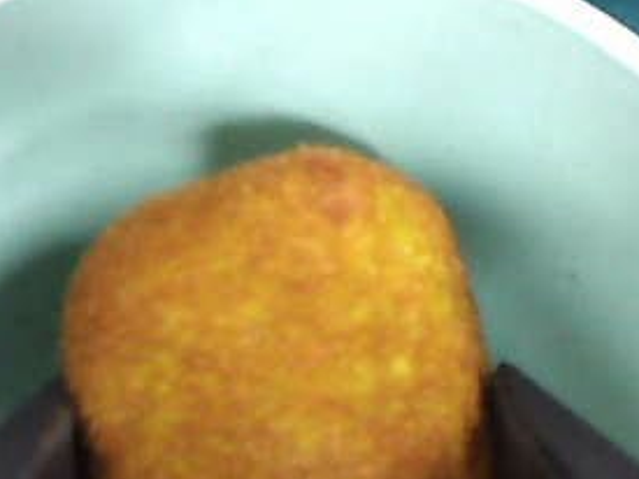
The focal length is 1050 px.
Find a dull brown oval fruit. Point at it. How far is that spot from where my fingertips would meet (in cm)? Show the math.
Where the fingertips would meet: at (300, 399), depth ≈ 12.3 cm
Dull brown oval fruit: at (270, 335), depth ≈ 10.4 cm
Forward = object depth − fingertip depth = 10.4 − 12.3 = -1.9 cm
Right of the fingertips ≈ -0.3 cm
Down from the fingertips ≈ -1.1 cm
Distance = √(forward² + right² + down²) = √((-1.9)² + (-0.3)² + (-1.1)²) = 2.2 cm
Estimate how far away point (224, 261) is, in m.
0.108
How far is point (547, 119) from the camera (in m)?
0.126
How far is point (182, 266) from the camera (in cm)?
10.9
